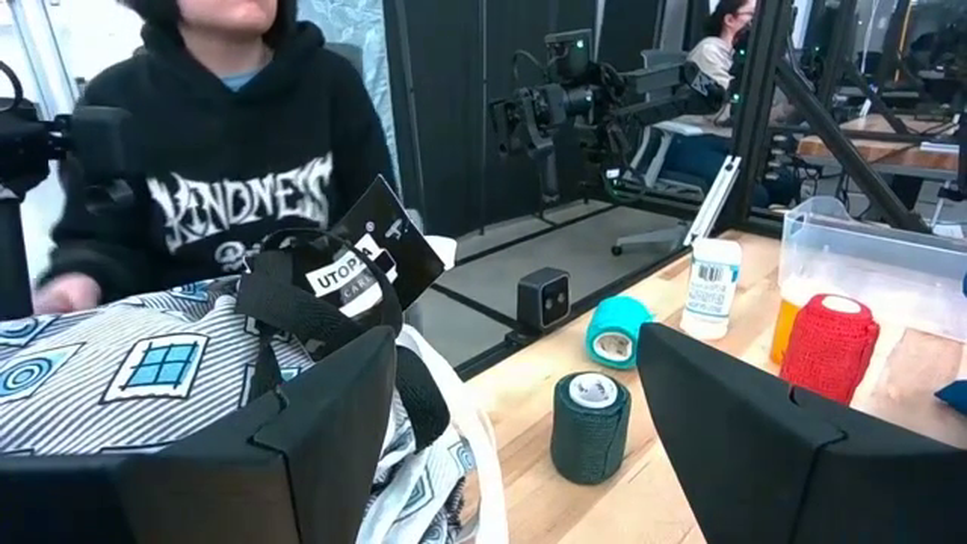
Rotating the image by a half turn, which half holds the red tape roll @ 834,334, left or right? Left
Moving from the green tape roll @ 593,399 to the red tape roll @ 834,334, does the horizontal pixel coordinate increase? Yes
